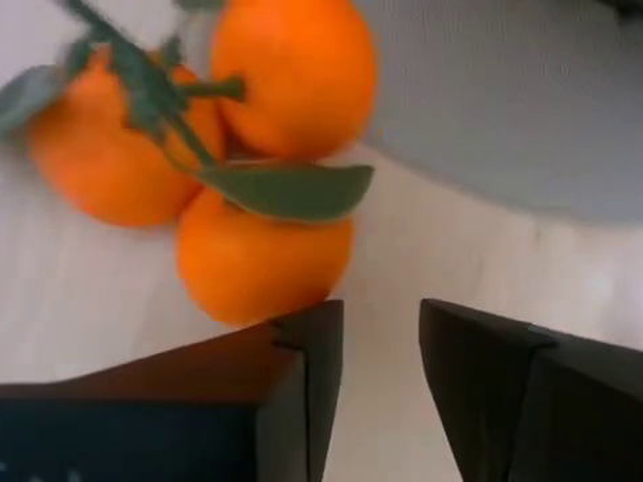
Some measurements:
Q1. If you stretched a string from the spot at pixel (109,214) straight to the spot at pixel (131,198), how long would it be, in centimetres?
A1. 0.9 cm.

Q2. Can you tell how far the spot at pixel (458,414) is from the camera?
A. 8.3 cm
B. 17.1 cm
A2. A. 8.3 cm

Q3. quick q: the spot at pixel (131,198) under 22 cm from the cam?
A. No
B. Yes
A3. B. Yes

